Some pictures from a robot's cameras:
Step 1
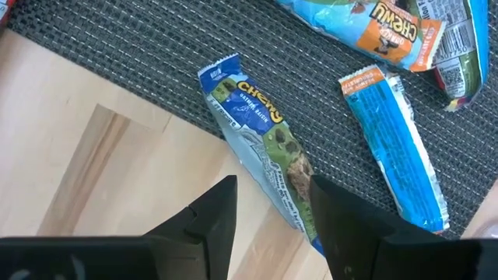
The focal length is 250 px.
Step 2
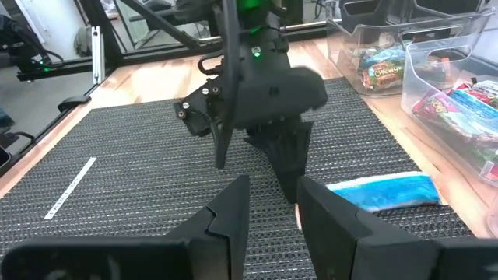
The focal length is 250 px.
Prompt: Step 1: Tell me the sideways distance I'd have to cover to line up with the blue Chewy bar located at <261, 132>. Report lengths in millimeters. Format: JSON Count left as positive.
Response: {"left_mm": 5}

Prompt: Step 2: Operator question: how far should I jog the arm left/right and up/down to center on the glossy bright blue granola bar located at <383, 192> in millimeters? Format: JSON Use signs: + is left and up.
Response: {"left_mm": -103, "up_mm": -61}

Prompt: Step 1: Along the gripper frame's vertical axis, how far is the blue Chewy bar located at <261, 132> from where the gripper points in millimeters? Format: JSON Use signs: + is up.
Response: {"up_mm": 10}

